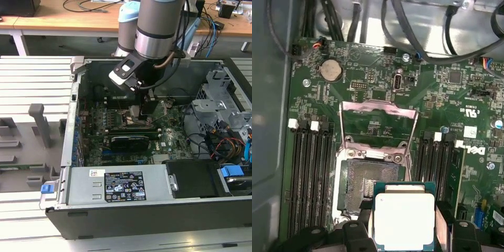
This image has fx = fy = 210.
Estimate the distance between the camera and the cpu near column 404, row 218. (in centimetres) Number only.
14.0
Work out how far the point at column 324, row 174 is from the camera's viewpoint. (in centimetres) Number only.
21.4
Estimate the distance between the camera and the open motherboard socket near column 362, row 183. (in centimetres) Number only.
21.3
